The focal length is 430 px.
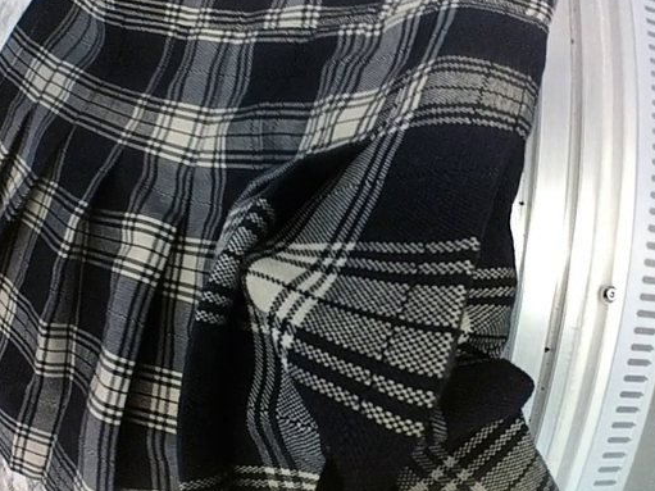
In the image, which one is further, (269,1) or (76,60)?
(76,60)

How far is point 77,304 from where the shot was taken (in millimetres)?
256

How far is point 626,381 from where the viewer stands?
21.7cm

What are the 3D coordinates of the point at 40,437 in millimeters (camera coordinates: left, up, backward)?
(200, -132, -235)

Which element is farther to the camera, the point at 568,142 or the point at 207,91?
the point at 207,91

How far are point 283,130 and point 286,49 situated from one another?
5.4 cm

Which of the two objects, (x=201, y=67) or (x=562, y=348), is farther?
(x=201, y=67)

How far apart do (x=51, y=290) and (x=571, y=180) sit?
332 mm

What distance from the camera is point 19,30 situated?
10.78 inches

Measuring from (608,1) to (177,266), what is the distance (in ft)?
1.09

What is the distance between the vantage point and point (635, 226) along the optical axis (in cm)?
21.8

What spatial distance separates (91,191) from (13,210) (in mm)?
77

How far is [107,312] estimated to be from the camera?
244mm

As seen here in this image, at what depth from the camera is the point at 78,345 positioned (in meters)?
0.26

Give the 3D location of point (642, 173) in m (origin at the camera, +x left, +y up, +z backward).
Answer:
(-0.195, 0.044, -0.217)

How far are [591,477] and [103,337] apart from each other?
0.33 m

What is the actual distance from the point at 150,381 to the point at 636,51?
37.9 centimetres

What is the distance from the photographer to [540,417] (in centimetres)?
22.8

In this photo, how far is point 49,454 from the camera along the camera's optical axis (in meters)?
0.23

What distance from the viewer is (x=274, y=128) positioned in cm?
24.0

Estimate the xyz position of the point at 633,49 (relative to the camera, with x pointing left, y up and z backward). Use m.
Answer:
(-0.201, 0.130, -0.216)
